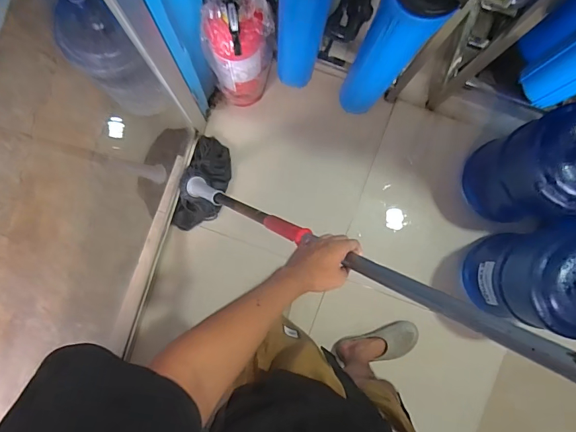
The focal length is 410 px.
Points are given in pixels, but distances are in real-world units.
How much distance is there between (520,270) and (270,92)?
34.03 inches

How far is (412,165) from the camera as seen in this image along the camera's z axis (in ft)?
4.652

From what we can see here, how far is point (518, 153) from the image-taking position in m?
1.083

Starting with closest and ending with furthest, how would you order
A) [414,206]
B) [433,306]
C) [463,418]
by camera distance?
[433,306] < [463,418] < [414,206]

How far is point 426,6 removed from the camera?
702 millimetres

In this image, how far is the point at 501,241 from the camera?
48.05 inches

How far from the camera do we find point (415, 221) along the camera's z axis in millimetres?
1452

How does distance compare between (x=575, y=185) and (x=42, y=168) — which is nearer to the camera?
(x=575, y=185)

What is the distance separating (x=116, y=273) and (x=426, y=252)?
1.038 m

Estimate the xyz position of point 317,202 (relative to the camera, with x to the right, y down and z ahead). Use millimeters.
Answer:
(91, -41, 1305)

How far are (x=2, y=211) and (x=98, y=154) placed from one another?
34.8 cm

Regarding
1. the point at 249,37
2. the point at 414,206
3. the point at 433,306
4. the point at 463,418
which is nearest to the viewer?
the point at 433,306

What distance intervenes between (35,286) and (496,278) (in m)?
1.372

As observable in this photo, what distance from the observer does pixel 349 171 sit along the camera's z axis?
4.327 ft

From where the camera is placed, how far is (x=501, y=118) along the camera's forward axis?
1361mm

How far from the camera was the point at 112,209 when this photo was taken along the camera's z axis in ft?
4.160

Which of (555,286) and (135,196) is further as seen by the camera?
(135,196)

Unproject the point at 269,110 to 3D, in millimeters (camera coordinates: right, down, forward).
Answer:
(-63, -340, 1352)

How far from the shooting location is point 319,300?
1273 millimetres

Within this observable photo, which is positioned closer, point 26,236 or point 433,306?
point 433,306

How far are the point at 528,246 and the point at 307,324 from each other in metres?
0.633

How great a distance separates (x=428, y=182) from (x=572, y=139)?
448 millimetres

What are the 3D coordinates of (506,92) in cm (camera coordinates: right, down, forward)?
(66.4, -37.3, 133.0)
